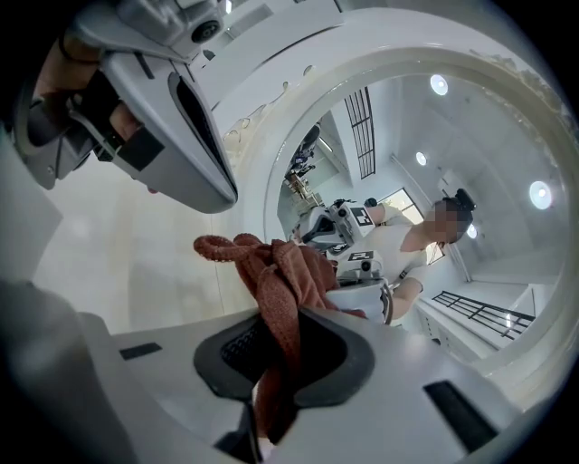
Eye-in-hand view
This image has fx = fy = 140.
Measure the straight-line distance from pixel (357, 120) to pixel (294, 307). Use centimeters. approximately 509.3 cm
distance from pixel (245, 329) to pixel (360, 137)? Use centimeters. approximately 554.1 cm
Could you tell me how far apart pixel (205, 225) and pixel (363, 164) really are? Use centimeters. approximately 645.8 cm
Pixel (294, 307): less than 4 cm from camera? no
